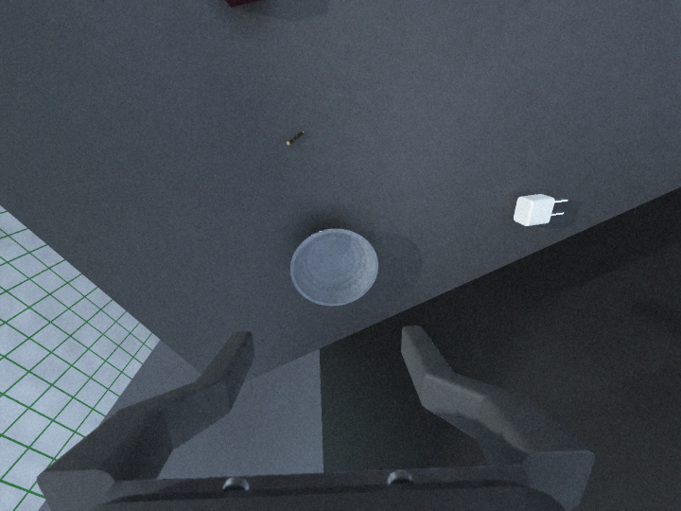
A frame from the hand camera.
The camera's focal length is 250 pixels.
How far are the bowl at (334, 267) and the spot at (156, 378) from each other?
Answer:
168.2 cm
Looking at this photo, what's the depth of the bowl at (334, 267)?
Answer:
25.7 cm
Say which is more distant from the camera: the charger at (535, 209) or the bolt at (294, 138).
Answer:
The charger
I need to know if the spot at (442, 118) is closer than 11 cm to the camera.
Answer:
No
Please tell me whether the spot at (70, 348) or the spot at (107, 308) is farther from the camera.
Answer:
The spot at (107, 308)
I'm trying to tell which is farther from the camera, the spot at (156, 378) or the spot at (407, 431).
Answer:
The spot at (156, 378)
